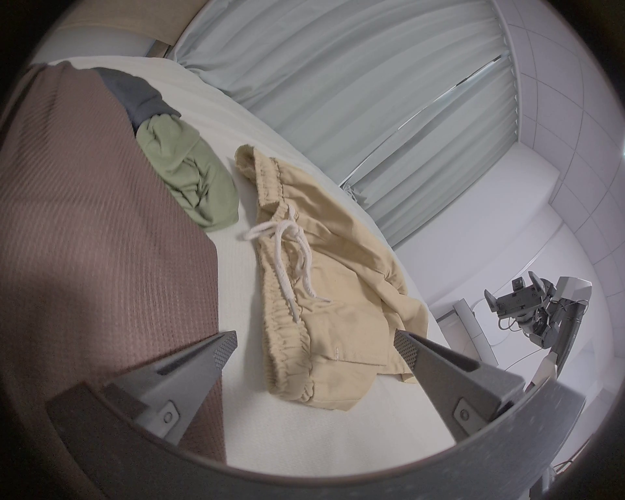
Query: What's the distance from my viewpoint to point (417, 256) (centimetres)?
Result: 197.1 cm, roughly.
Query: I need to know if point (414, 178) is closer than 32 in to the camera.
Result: No
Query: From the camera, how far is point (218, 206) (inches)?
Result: 5.0 in, roughly.
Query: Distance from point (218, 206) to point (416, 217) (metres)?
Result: It's about 2.122 m.
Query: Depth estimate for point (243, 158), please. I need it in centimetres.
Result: About 21.3 cm.
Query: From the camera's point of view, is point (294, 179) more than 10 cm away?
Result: Yes
